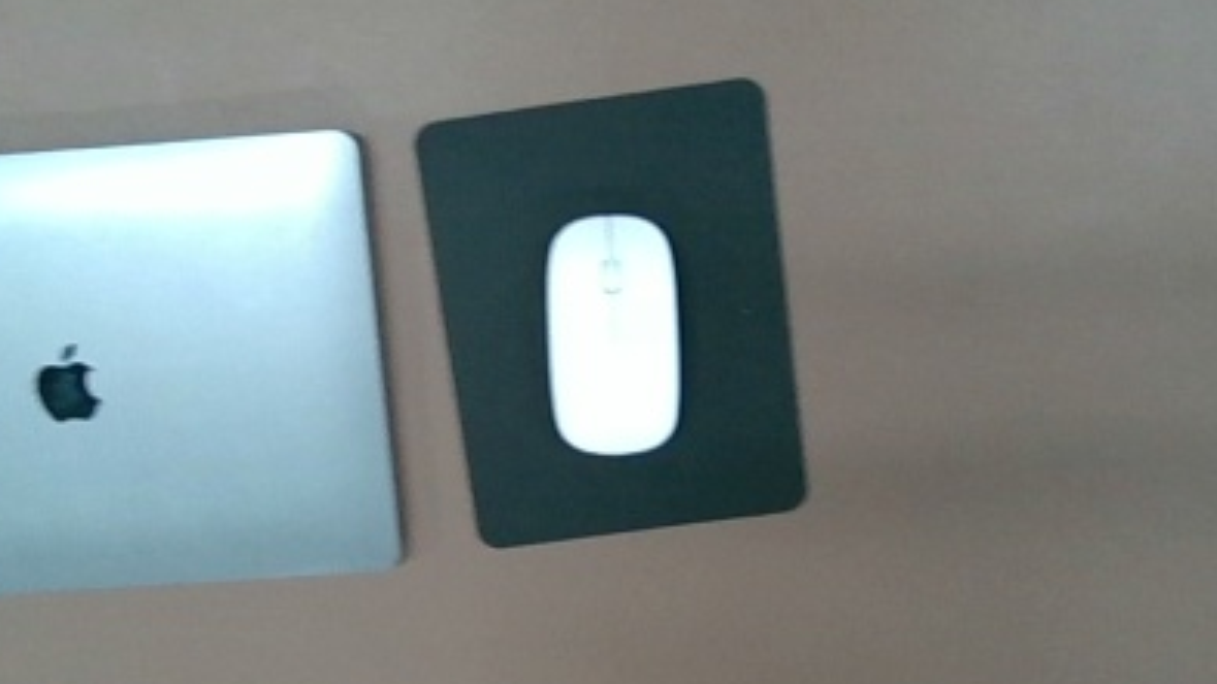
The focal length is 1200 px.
Which is more compact in actual size, the silver laptop or the white mouse?

the white mouse

Would a person carrying the silver laptop over to the white mouse have to move it toward the right or the left side of the photo?

right

